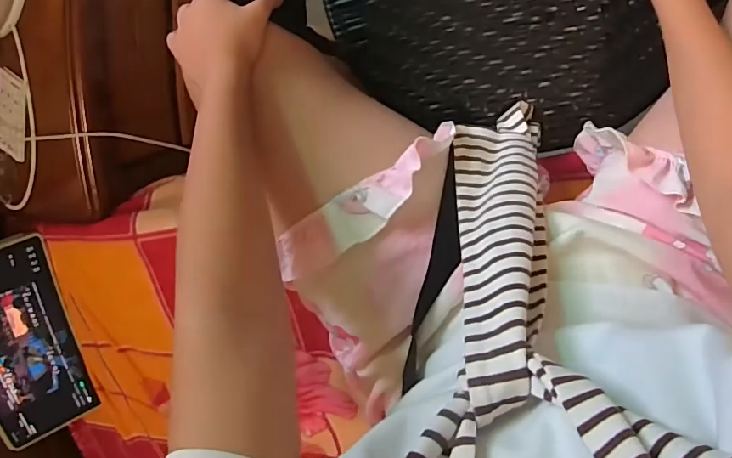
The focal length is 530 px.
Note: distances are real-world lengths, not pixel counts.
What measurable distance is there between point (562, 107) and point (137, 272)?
539mm

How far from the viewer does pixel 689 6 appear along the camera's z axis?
1.080 ft

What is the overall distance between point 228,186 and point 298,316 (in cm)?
28.0

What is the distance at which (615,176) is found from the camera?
399mm

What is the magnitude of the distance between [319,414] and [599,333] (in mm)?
427

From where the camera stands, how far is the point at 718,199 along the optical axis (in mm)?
276

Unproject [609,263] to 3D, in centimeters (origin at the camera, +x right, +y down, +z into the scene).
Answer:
(17.0, 2.8, 34.3)

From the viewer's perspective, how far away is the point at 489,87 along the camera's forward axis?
0.519 m

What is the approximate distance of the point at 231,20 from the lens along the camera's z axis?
0.406m

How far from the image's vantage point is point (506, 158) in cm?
43.0

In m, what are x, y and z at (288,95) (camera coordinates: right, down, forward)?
(-0.071, -0.114, 0.452)

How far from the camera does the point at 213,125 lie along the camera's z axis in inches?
14.39

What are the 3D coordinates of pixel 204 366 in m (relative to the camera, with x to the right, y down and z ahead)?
(-0.090, 0.076, 0.271)

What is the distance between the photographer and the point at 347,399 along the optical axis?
0.590 meters

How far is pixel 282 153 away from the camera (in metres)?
0.434

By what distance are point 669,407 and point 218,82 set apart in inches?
14.49
